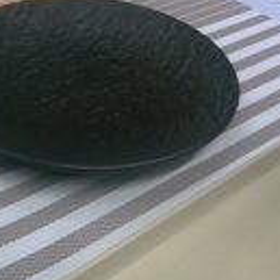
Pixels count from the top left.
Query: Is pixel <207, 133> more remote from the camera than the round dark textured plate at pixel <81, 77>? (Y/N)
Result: N
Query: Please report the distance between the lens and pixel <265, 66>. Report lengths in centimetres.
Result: about 39.9 cm
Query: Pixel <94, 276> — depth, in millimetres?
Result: about 214 mm
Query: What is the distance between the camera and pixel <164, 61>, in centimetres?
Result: about 36.0 cm
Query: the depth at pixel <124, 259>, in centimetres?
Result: about 22.4 cm
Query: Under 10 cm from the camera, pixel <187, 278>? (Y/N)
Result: N
